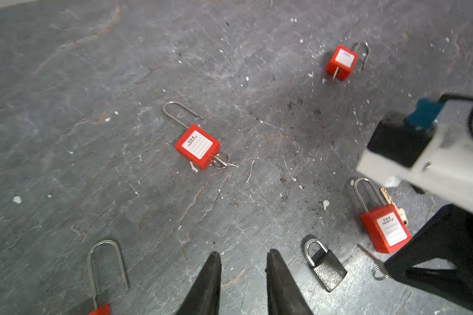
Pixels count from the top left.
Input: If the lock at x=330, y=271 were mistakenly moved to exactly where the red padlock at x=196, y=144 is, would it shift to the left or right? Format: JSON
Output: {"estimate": "left"}
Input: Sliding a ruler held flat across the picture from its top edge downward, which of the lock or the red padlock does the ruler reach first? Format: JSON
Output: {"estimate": "the red padlock"}
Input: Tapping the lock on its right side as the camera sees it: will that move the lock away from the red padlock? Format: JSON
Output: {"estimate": "no"}
